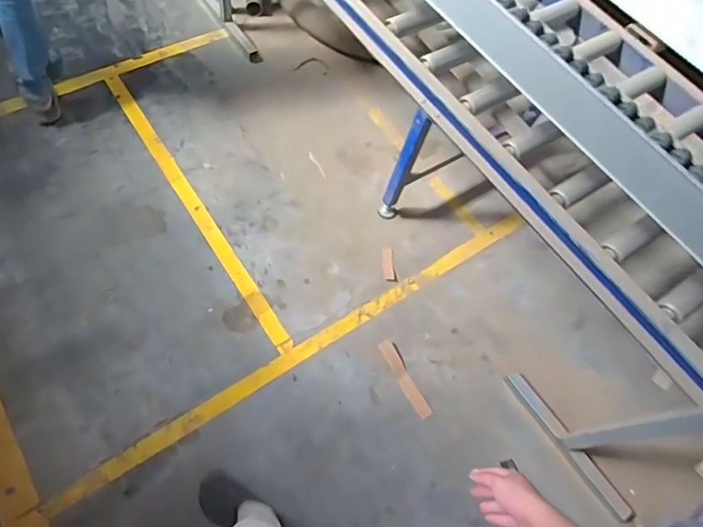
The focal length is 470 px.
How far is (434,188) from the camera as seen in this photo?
197.6cm

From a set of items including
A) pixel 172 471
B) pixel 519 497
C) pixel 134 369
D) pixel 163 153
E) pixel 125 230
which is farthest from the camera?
pixel 163 153

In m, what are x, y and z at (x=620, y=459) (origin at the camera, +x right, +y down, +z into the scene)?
(0.815, 0.599, 1.513)

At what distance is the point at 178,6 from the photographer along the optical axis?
2208 millimetres

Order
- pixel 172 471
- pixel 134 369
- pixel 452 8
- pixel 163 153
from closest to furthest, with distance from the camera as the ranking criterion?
pixel 452 8
pixel 172 471
pixel 134 369
pixel 163 153

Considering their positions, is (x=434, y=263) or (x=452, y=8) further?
(x=434, y=263)

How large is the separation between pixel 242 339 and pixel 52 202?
33.11 inches

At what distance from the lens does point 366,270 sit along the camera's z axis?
171.8 centimetres

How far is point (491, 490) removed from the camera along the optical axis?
0.701 meters

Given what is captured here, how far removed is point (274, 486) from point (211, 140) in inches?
50.69

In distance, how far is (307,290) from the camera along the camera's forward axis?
1.644 metres

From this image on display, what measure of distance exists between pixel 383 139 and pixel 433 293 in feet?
2.392

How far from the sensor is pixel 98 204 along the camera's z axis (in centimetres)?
161.9

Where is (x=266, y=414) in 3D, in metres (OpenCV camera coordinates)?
(-0.262, 0.463, 1.427)

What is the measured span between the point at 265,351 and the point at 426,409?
551 mm

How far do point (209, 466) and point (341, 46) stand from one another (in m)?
1.964

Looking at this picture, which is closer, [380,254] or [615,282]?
[615,282]

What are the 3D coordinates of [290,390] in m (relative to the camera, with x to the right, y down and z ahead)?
(-0.192, 0.394, 1.457)

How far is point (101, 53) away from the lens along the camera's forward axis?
201.7 cm

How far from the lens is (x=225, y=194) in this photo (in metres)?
1.699

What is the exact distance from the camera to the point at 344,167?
1933mm

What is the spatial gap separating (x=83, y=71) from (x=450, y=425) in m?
2.063

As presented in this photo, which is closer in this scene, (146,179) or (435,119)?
(435,119)
